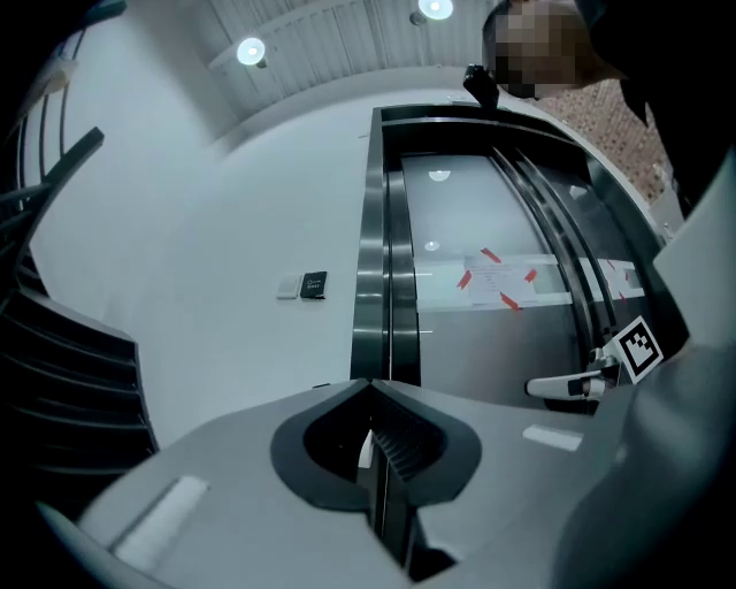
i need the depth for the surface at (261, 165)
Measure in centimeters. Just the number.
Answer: 118.7
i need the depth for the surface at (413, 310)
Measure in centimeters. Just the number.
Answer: 63.3
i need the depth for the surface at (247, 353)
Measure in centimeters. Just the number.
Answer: 51.4
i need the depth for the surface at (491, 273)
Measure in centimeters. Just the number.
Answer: 62.5
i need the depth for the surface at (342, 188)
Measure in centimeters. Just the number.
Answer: 74.8
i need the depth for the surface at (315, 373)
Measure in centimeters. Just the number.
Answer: 45.0
